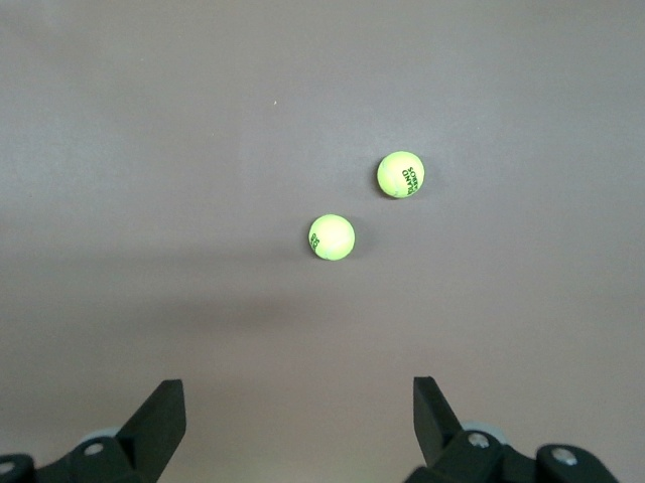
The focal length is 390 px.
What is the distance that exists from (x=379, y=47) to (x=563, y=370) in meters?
0.608

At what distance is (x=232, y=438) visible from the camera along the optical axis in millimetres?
664

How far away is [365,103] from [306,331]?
1.228 ft

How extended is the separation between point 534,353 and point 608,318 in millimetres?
134

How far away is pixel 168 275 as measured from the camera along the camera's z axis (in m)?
0.627

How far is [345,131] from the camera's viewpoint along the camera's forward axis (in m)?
0.602

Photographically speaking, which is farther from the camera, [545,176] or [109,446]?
[545,176]

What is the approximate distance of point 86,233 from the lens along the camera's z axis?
618 mm

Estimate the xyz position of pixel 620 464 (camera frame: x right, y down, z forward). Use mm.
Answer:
(514, 386, 675)

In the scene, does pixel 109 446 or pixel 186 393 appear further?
pixel 186 393

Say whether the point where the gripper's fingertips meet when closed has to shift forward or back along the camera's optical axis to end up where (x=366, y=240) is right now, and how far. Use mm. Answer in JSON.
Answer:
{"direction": "forward", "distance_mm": 460}

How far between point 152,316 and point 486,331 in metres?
0.550

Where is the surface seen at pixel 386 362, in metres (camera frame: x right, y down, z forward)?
(0.103, 0.200, 0.649)

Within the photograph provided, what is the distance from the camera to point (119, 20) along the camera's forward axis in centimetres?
57.7

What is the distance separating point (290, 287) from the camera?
632mm

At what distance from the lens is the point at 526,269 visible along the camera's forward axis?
24.82 inches

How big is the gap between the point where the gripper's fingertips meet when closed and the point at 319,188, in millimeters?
472

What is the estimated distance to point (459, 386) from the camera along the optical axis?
2.148ft

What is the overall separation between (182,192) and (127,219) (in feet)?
0.327

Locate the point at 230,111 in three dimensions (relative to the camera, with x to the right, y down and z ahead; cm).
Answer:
(-14.5, -20.2, 59.6)

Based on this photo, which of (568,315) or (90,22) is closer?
(90,22)

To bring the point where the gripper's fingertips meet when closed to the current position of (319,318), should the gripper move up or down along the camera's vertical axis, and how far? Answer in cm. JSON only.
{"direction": "down", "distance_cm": 6.4}

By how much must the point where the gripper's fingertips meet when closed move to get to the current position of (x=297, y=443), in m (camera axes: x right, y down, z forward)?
(-0.035, 0.284, 0.502)

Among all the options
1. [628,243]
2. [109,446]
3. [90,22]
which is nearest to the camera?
[109,446]

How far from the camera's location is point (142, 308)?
63.4cm

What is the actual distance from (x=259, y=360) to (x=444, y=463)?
0.584 m

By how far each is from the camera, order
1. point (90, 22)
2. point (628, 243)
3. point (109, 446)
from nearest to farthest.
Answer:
1. point (109, 446)
2. point (90, 22)
3. point (628, 243)
